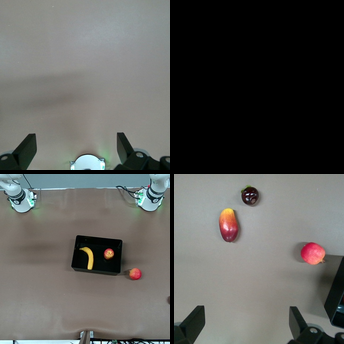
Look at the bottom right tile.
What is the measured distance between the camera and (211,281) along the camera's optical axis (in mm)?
615

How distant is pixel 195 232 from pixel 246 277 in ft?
0.91

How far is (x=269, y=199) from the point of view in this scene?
52.7 centimetres

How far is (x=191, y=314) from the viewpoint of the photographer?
12.7 centimetres

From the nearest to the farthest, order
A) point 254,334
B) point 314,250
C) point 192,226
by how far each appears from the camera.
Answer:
point 314,250, point 192,226, point 254,334

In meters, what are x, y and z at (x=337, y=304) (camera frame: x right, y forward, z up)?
(0.260, 0.475, -0.150)

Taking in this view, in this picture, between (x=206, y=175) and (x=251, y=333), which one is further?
(x=251, y=333)

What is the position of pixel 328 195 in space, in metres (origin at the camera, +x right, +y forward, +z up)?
(0.243, 0.506, 0.221)

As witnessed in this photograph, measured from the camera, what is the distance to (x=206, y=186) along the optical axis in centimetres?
54.1

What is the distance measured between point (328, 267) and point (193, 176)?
62.5 cm

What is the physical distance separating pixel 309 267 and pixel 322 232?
0.14m

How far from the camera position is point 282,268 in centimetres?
57.1

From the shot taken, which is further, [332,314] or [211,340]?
[211,340]

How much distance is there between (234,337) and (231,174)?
0.69 metres

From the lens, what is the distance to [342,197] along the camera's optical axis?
1.648 ft

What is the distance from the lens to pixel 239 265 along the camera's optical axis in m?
0.59

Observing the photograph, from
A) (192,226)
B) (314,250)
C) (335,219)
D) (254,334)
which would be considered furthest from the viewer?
(254,334)

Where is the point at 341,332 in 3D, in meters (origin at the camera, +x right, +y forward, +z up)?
(0.059, 0.103, -0.053)

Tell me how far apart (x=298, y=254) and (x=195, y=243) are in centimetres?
42.3

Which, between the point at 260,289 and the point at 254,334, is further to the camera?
the point at 254,334

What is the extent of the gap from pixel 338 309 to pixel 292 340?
59.2 centimetres

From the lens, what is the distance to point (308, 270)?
56.2 cm

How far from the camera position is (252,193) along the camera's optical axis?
1.591 ft
